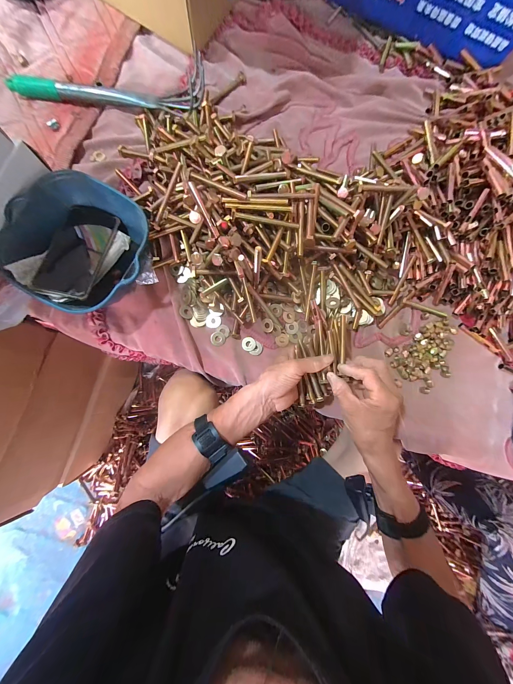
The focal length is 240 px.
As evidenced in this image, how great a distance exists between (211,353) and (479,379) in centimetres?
50.5

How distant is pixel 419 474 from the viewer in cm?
67.9

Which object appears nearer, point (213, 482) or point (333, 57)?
point (213, 482)

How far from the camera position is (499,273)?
0.400 meters

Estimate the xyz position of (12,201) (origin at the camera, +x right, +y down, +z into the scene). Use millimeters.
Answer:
(-345, -198, 338)

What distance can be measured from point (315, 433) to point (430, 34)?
0.971 metres

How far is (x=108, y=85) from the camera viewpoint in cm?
46.2

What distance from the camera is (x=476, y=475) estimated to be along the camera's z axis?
539 mm

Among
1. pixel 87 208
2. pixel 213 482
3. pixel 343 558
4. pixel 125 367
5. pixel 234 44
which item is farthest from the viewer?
pixel 343 558

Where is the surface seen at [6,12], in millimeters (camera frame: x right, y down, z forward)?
(-469, -617, 446)

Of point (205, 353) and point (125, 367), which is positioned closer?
point (205, 353)

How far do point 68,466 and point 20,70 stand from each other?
0.844m

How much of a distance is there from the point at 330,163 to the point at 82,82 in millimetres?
494

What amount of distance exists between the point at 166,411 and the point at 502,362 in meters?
0.625

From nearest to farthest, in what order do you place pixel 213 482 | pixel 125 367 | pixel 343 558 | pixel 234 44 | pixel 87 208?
pixel 213 482, pixel 87 208, pixel 234 44, pixel 125 367, pixel 343 558

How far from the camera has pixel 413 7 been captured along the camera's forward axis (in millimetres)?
466

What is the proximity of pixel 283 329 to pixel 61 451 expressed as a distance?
0.565m

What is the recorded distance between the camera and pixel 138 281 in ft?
1.321

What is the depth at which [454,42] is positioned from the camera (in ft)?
1.609

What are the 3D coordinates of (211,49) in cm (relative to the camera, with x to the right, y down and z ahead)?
(-9.1, -59.2, 48.2)

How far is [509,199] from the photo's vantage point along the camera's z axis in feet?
1.312

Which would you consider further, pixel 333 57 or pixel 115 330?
pixel 333 57

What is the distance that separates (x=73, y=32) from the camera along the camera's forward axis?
450mm
